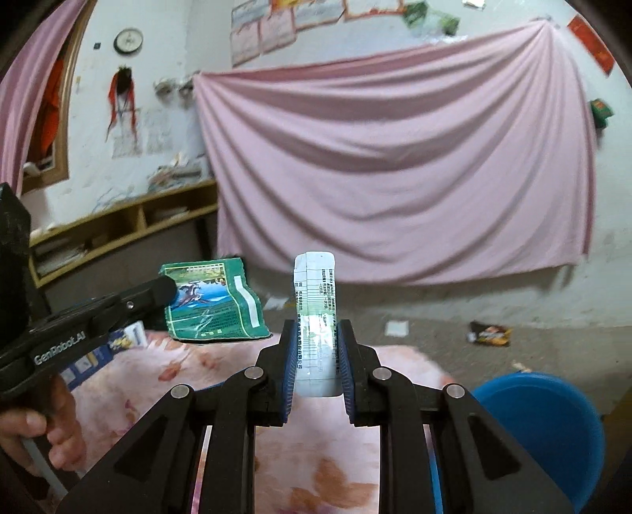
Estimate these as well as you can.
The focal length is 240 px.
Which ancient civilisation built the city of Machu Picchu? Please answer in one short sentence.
Machu Picchu was built by the Inca civilisation.

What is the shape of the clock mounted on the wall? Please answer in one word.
Round

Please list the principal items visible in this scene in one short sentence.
The scene contains a black gripper holding a white printed packet, a green packet, a floral cloth, a blue tub, a pink cloth hung on the wall, a wooden shelf and a wall clock.

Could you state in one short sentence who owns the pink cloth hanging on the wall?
The owner of the pink cloth cannot be determined from the photo.

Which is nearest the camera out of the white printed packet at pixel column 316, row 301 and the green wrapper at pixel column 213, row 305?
the white printed packet

